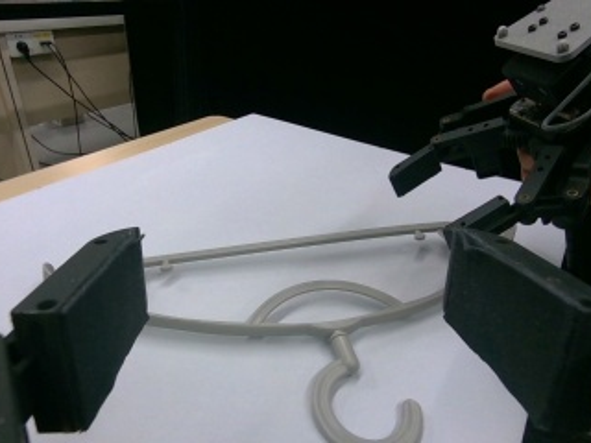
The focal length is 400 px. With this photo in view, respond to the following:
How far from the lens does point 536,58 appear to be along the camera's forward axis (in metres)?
0.25

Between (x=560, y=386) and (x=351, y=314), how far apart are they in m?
0.24

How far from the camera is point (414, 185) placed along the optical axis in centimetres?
31.2

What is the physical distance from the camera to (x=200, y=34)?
4.354 feet

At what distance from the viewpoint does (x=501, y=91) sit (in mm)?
299

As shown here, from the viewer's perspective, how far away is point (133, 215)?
403 millimetres

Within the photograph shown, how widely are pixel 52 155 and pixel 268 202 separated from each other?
1.86 m

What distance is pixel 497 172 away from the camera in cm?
31.8

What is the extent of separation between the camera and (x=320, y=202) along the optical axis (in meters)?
0.46

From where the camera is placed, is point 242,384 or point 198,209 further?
point 198,209

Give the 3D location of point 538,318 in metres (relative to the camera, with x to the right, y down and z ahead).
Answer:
(0.043, 0.017, 0.075)

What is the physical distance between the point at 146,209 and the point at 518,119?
1.116 ft

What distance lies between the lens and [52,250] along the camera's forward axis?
343 millimetres

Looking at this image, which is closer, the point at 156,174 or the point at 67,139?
the point at 156,174

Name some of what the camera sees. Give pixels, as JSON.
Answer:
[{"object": "hanger", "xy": [289, 320]}]

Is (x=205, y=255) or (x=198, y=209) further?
(x=198, y=209)

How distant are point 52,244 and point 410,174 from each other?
12.47 inches

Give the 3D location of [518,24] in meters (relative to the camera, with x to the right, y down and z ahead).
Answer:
(0.135, -0.120, 0.253)
